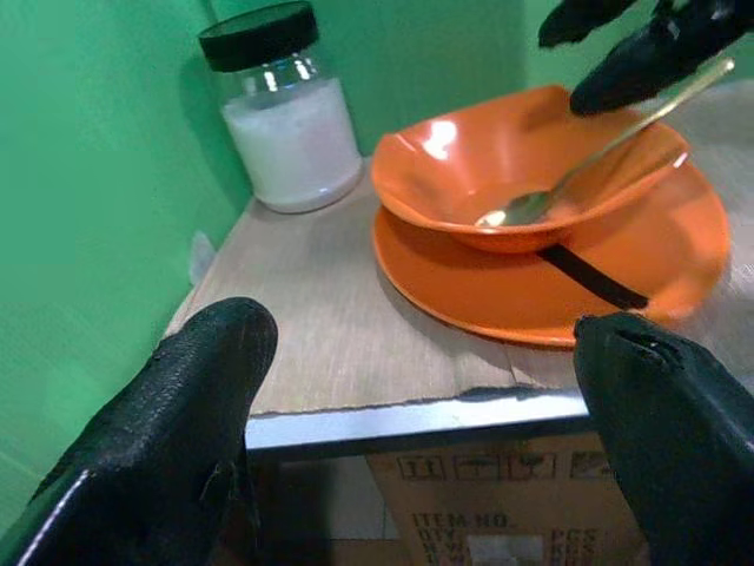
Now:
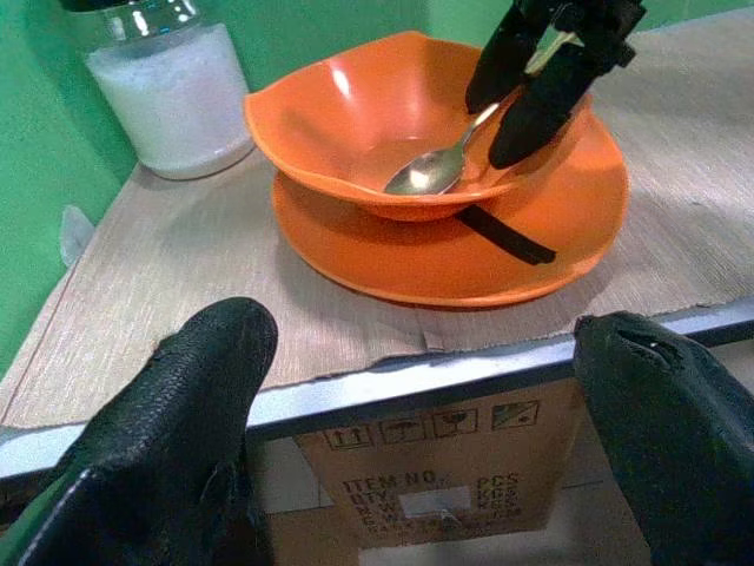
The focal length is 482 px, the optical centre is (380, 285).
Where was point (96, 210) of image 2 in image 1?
[217, 237]
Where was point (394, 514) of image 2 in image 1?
[460, 556]
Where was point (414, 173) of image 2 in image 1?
[507, 211]
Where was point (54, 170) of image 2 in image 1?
[189, 202]
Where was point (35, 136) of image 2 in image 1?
[178, 173]
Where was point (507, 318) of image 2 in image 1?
hidden
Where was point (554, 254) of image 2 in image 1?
[646, 300]
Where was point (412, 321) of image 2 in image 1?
[501, 356]
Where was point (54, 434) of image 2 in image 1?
hidden
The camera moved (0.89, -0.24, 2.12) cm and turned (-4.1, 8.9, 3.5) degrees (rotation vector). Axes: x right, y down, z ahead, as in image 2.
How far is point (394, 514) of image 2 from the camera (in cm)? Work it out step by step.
Same point in image 1: (460, 556)
Lens distortion: small
Corrected for the turn = (460, 556) rotated by (4.1, -8.9, -3.5) degrees = (397, 506)
Disparity in y = 506 − 514 = -8 px, too small to triangulate
Estimated depth ≈ 67.6 cm
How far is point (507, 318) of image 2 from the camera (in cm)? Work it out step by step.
Same point in image 1: hidden, so can't triangulate
Estimated depth ≈ 23.3 cm
